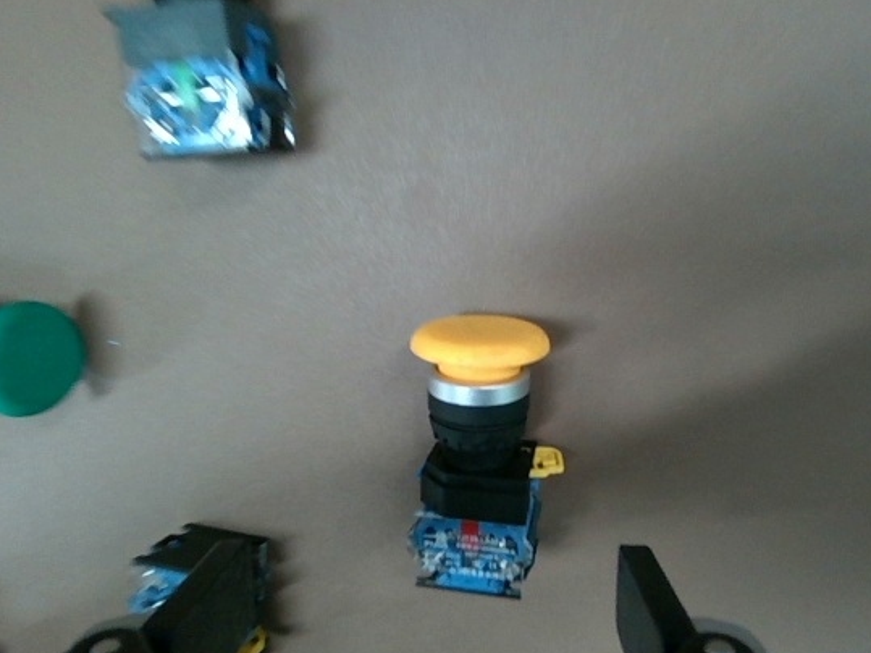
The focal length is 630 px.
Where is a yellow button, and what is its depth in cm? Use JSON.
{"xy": [472, 348], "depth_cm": 17.0}
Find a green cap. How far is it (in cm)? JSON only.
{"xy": [28, 348], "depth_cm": 20.2}
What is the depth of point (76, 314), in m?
0.22
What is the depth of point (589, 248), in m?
0.18
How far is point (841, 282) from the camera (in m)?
0.17
